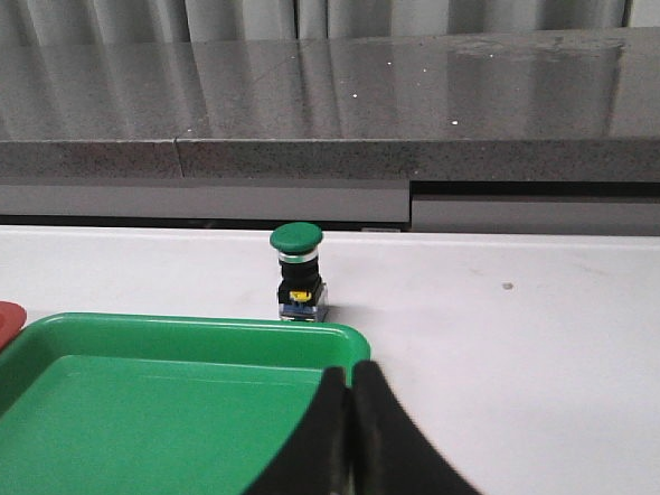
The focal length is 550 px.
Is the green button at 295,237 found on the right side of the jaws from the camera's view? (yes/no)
No
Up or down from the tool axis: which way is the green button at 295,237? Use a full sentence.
In the gripper frame, the vertical direction toward the green button at 295,237 is down.
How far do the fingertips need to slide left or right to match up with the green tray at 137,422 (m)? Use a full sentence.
The left-right offset of the green tray at 137,422 with respect to the end effector is 0.135 m left.
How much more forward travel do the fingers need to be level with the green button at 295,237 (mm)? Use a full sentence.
To be level with the green button at 295,237, the gripper must still advance 269 mm.
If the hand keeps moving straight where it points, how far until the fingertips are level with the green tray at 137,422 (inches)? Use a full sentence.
The forward distance from the fingertips along the gripper's pointing direction to the green tray at 137,422 is 7.4 in.
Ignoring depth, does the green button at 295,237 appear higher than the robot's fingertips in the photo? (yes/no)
Yes.
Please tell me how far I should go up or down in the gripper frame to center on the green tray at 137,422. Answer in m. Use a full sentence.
The gripper's vertical error to the green tray at 137,422, expressed in its own frame, is 0.148 m down.
